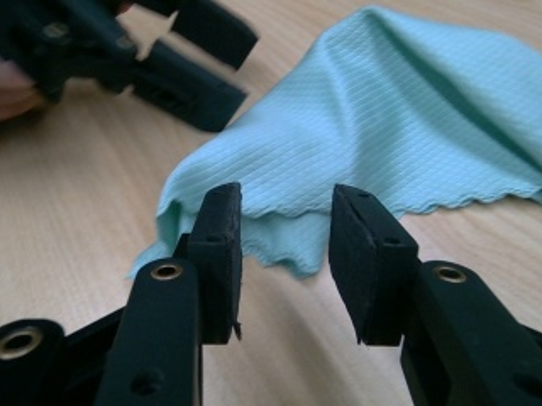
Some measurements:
How far back from the lens is the spot at pixel <407, 161> in inches? Return JSON.

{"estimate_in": 6.5}

What distance separates the spot at pixel <473, 98> from the spot at pixel <327, 344> in inches? Return JSON.

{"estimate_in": 4.4}

State how much farther from the camera the spot at pixel <60, 229> is than the spot at pixel <195, 92>. In inches, please. Return JSON.

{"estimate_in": 1.0}

Say whether the spot at pixel <473, 98> is located less than 10 in from the camera that shot this. Return JSON.

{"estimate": true}

How far does the spot at pixel <78, 126> lie from the point of view of this shot in inches? Return JSON.

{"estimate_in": 7.9}

The spot at pixel <219, 347> — depth in inches? Return JSON.

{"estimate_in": 5.0}

What's the depth to the spot at pixel <327, 344> in inches? Return JSON.

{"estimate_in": 4.9}

